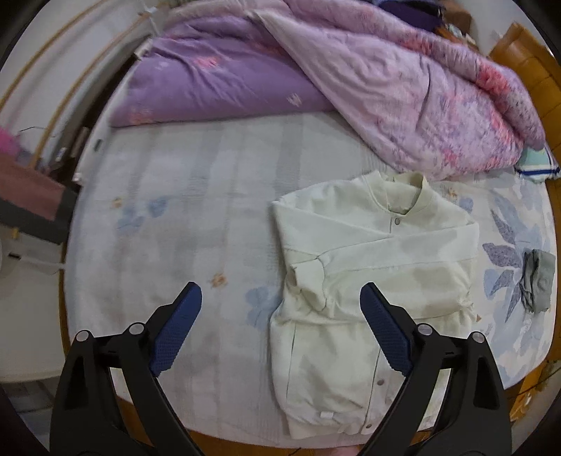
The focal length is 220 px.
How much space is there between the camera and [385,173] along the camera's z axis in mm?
472

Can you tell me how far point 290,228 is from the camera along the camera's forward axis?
1.402ft

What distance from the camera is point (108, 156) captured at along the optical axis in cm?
53.9

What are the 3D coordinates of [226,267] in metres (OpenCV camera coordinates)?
(-0.115, 0.088, 0.442)

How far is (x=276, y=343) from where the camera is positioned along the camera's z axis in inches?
14.84

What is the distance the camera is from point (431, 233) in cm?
41.5

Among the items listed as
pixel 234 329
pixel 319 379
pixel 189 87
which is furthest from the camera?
pixel 189 87

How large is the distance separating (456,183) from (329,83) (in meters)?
0.444

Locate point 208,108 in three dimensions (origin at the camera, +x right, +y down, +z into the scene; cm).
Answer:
(-19.7, -32.2, 50.2)

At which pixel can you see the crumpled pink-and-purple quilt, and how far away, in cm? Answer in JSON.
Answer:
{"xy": [403, 87], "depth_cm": 40.0}

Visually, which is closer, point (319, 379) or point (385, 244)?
point (319, 379)

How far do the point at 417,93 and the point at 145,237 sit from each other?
799 millimetres

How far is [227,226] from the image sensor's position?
46.4 cm

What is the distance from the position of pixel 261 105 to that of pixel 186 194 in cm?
29.8

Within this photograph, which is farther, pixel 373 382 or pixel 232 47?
pixel 232 47

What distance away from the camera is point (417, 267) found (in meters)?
0.398

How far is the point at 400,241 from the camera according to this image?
419 mm

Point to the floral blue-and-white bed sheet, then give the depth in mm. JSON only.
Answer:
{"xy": [175, 228], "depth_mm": 471}

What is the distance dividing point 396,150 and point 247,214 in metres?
0.397
